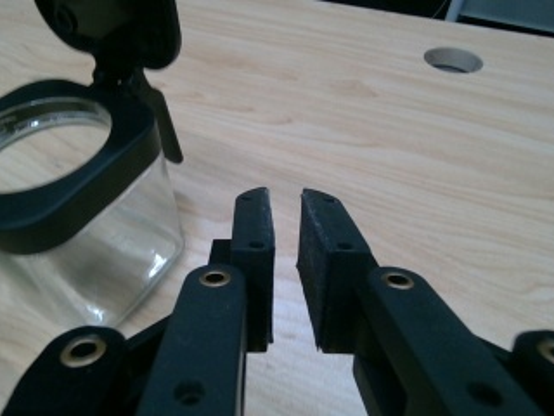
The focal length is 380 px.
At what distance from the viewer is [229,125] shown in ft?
0.900

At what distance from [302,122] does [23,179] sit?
0.635 feet

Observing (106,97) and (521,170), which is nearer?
(106,97)

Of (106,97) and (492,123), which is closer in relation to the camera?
(106,97)

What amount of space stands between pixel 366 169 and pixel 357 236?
0.554 feet

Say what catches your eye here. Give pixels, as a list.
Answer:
- black collar (25, 186)

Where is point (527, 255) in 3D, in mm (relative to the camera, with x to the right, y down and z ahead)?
(130, 25, 203)

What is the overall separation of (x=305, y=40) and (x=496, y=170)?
213 millimetres

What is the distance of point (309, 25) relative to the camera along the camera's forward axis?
1.277 ft

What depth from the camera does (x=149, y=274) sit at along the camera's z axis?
0.182 meters

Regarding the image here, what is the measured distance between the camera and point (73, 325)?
168mm

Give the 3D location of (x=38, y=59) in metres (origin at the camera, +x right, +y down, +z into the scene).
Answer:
(-0.227, -0.141, 0.343)

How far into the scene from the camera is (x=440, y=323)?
6.1 cm

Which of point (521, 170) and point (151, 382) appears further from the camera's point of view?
point (521, 170)

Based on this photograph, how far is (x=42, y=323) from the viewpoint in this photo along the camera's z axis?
0.170 meters

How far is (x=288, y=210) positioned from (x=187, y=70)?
0.608 ft

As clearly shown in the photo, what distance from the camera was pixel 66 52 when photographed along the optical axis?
35.5 cm

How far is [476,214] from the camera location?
221mm
